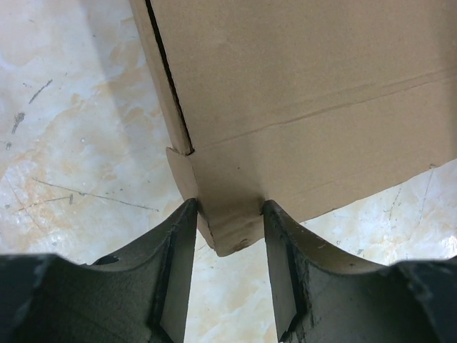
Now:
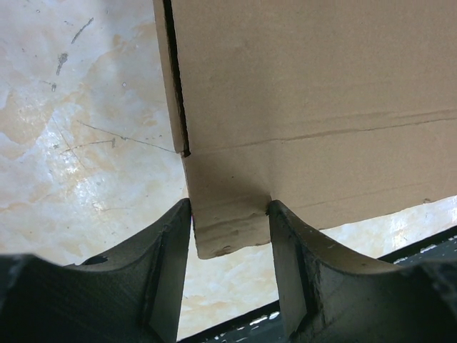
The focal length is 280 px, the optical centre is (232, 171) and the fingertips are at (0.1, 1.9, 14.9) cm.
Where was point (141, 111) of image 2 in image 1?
[101, 165]
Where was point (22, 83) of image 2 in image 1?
out of view
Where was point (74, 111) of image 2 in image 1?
[29, 168]
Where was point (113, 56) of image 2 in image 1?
[71, 113]
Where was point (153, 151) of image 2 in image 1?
[113, 205]
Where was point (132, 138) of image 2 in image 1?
[91, 193]
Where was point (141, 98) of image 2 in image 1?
[100, 153]
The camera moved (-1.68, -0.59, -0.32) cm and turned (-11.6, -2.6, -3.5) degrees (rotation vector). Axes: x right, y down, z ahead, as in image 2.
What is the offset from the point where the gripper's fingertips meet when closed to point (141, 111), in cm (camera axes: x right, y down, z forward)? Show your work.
In image 1: (101, 165)
Lens distortion: small
Corrected for the turn = (101, 165) rotated by (11.6, 2.6, 3.5) degrees = (115, 100)
Parallax in x = 115 − 141 = -26 px
Pixels from centre = 115 − 232 = -117 px
Depth = (focal length × move right − pixels from centre × move ahead) / parallax = (280 × (-1.68) − (-117) × (-0.32)) / (-26) = (-470.4 − 37.44) / (-26) = -507.84 / (-26) = 19.5 cm
Right of the camera = (x − centre x) × depth / focal length = (141 − 232) × 19.5 / 280 = -6.3 cm
Down from the camera = (y − centre y) × depth / focal length = (111 − 171) × 19.5 / 280 = -4.2 cm
Offset = (right, down, depth) − fingertips = (-6.3, -4.2, 19.5) − (0.1, 1.9, 14.9) = (-6.4, -6.1, 4.6) cm
Would closing now pinch that exact spot? no
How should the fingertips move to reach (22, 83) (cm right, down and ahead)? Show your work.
In image 1: out of view, so can't triangulate
Depth by eye ≈ 16.5 cm
Right of the camera ≈ -12.5 cm
Down from the camera ≈ -5.3 cm
Offset = (right, down, depth) − fingertips = (-12.5, -5.3, 16.5) − (0.1, 1.9, 14.9) = (-12.6, -7.2, 1.6) cm
Would closing now pinch that exact spot? no
